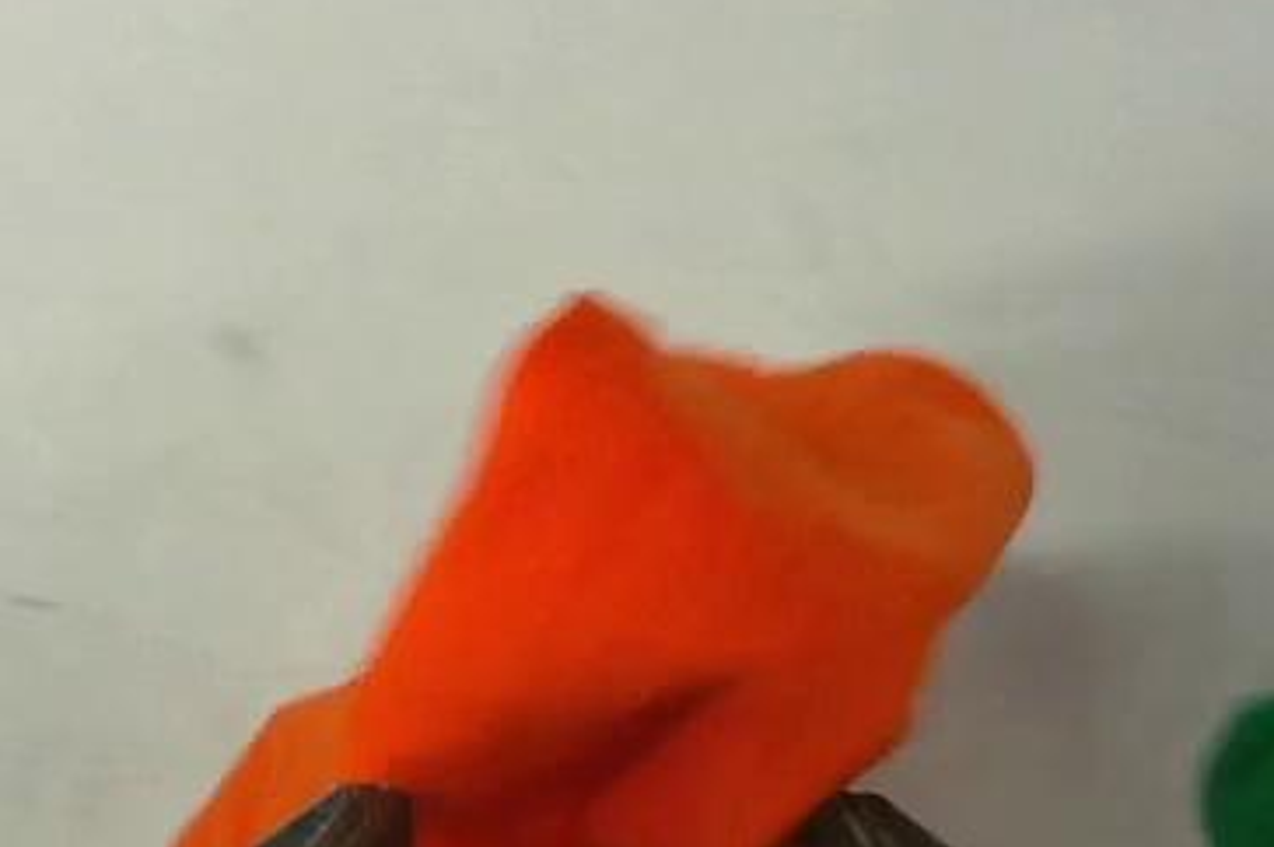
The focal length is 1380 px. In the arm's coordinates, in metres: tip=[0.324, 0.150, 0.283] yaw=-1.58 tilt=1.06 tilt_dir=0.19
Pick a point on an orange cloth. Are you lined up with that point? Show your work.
Orange cloth: pixel (701, 561)
Going straight down, the gripper lands at: (590, 799)
Offset right in the image: about 0.016 m
Offset up in the image: about 0.024 m
Image right, in the arm's axes = (cos(yaw), sin(yaw)) = (cos(-1.58), sin(-1.58)) = (-0.009, -1.000)
Image up, in the arm's axes = (-sin(yaw), cos(yaw)) = (1.000, -0.009)
Move = offset right * image right + offset up * image up = 0.016 * (-0.009, -1.000) + 0.024 * (1.000, -0.009) = (0.024, -0.016) m
Goal = tip + move = (0.324, 0.150) + (0.024, -0.016) = (0.348, 0.134) m
Length of the move = sqrt(0.024^2 + (-0.016)^2) = 0.029 m
Lined up (within 0.02 m)? 0.029 >= 0.02, so no
